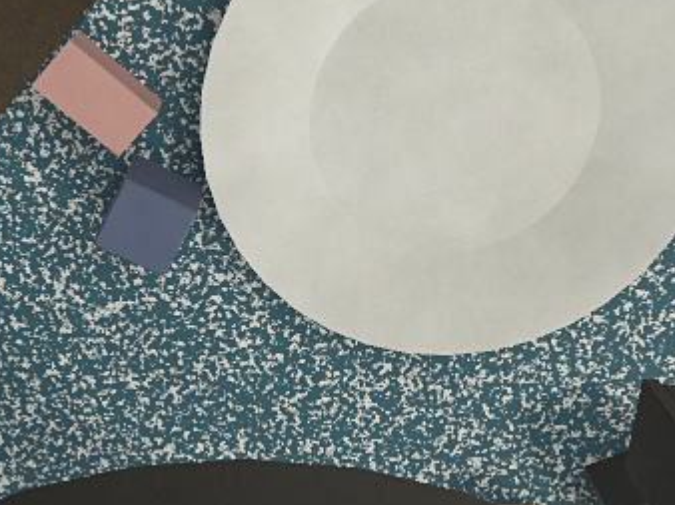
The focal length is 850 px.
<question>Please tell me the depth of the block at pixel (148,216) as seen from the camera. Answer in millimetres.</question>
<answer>~388 millimetres.</answer>
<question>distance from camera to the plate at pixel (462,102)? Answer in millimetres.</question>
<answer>~413 millimetres.</answer>
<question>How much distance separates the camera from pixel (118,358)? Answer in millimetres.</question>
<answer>~460 millimetres.</answer>
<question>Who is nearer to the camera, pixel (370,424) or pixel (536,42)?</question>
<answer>Pixel (536,42).</answer>
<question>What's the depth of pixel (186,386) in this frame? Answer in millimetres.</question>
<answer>~471 millimetres.</answer>
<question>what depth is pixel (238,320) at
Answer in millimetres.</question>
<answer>~457 millimetres.</answer>
